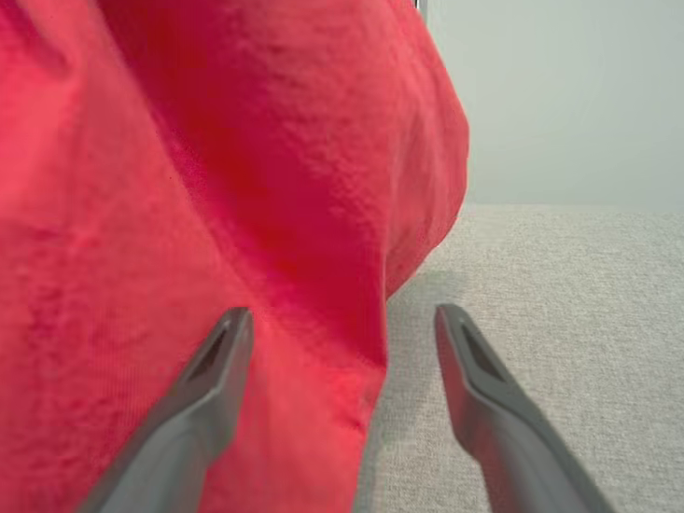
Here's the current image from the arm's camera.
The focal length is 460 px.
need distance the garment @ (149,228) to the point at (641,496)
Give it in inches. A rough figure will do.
7 in.
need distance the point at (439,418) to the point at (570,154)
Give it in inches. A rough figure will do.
21 in.
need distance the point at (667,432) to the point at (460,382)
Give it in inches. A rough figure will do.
6 in.
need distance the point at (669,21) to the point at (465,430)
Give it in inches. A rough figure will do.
24 in.
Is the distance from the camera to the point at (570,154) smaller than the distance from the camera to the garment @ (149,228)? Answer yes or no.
No.
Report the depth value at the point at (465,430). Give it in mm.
84 mm.
